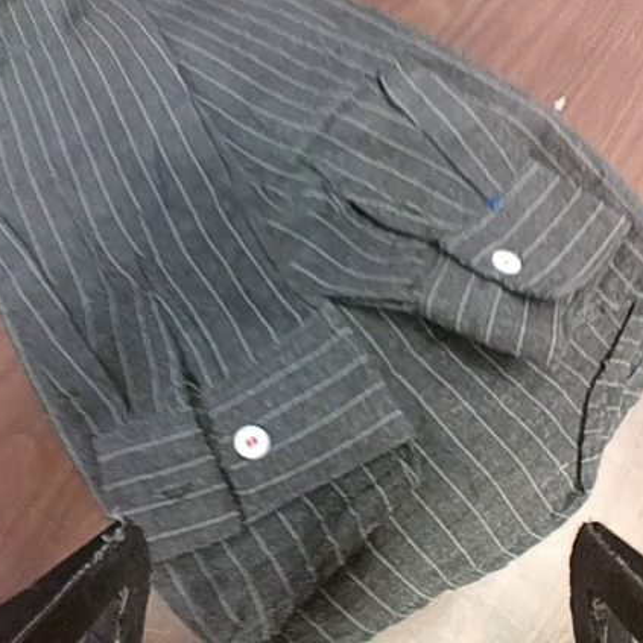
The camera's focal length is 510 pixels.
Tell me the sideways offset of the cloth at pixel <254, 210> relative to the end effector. left 0.042 m
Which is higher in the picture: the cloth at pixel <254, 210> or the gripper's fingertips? the cloth at pixel <254, 210>
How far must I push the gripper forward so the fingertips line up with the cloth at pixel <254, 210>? 0.135 m
